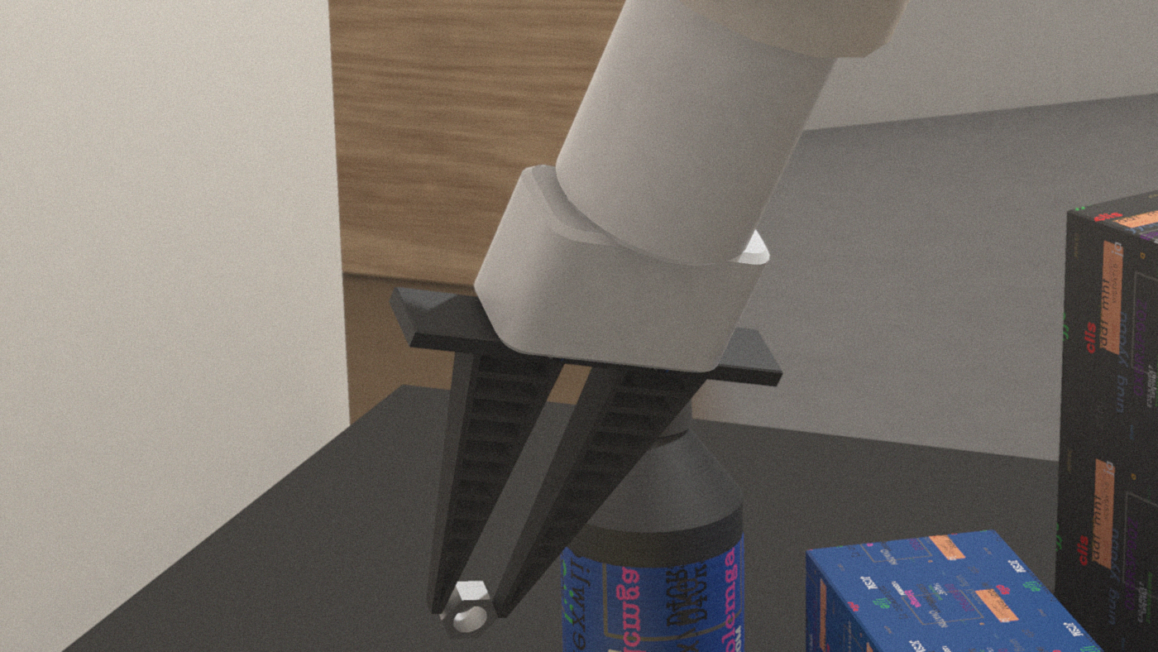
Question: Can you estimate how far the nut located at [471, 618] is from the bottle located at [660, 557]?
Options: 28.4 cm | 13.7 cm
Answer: 13.7 cm

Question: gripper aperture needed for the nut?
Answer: 1.6 cm

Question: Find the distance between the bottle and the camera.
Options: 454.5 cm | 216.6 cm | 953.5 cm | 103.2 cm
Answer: 103.2 cm

